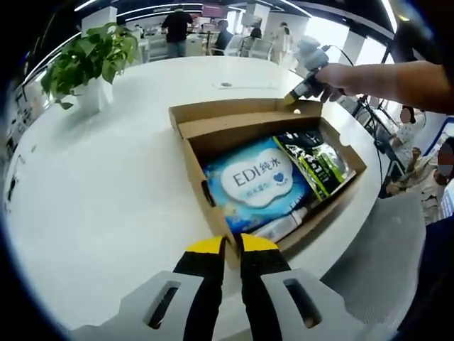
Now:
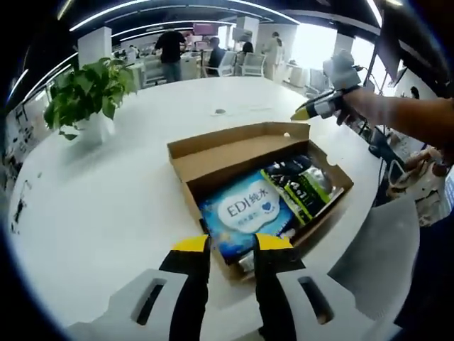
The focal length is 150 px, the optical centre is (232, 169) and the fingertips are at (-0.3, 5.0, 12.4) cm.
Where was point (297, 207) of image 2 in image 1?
[313, 181]
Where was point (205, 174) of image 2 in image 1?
[211, 132]
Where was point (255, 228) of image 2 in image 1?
[266, 201]
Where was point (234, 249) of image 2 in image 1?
[239, 226]
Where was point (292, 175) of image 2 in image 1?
[306, 148]
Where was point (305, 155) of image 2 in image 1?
[317, 131]
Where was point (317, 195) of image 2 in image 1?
[332, 173]
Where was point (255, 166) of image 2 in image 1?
[265, 133]
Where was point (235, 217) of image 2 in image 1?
[242, 187]
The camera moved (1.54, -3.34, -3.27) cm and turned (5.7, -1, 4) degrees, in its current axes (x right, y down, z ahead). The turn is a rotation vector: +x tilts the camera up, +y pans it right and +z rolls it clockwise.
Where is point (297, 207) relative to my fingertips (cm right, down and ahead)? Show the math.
Match in image 1: (313, 181)
Lens distortion: too large to triangulate
Depth ≈ 22.1 cm
Right of the camera ≈ 10.4 cm
Down from the camera ≈ 6.1 cm
From the fingertips = (right, down, depth) - fingertips = (10.4, 6.1, 22.1) - (-0.3, 5.0, 12.4) = (10.7, 1.1, 9.7) cm
Between the fingers? no
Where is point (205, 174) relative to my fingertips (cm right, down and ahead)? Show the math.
Match in image 1: (211, 132)
Lens distortion: small
With the camera's turn undone = (211, 132) rotated by (-5.7, 1, -4) degrees = (212, 149)
Shift in y = 149 - 174 = -25 px
Pixels from centre = 149 - 169 = -20 px
Depth = (focal length * move down - pixels from centre * move ahead) / shift = (150 * (-3.34) - (-20) * (-3.27)) / (-25) = (-501 - 65.4) / (-25) = -566.4 / (-25) = 22.7 cm
Right of the camera = (x - centre x) * depth / focal length = (205 - 232) * 22.7 / 150 = -4.1 cm
Down from the camera = (y - centre y) * depth / focal length = (174 - 169) * 22.7 / 150 = 0.8 cm
From the fingertips = (right, down, depth) - fingertips = (-4.1, 0.8, 22.7) - (-0.3, 5.0, 12.4) = (-3.8, -4.2, 10.3) cm
Between the fingers? no
